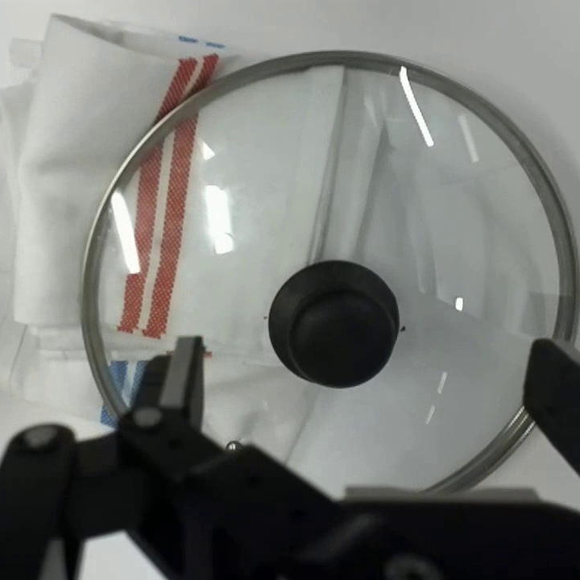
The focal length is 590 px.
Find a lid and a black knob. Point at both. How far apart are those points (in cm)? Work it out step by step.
Lid: pixel (331, 228), depth ≈ 29.8 cm
Black knob: pixel (334, 323), depth ≈ 25.8 cm
Difference across the image ≈ 4.6 cm
Depth difference = 29.8 - 25.8 = 4.0 cm
Straight-line distance = sqrt(difference across the image^2 + depth difference^2) = sqrt(4.6^2 + 4.0^2) = 6.1 cm
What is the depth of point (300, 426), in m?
0.33
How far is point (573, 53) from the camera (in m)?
0.29
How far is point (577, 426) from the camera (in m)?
0.14
